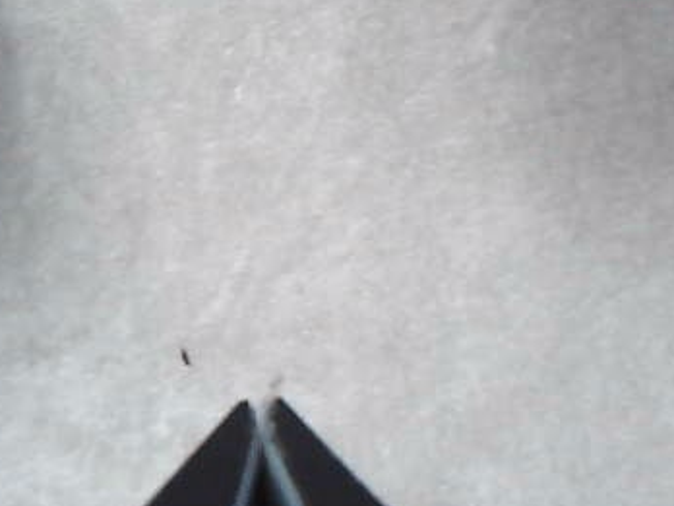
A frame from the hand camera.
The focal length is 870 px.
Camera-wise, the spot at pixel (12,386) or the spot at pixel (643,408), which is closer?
the spot at pixel (643,408)

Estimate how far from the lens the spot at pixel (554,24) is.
approximately 10.3 inches

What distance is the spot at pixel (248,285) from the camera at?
approximately 11.0 inches

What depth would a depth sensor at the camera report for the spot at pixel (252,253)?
approximately 11.0 inches

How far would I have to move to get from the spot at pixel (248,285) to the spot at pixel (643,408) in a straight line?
approximately 4.8 inches

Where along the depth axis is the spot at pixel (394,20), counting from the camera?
approximately 10.7 inches

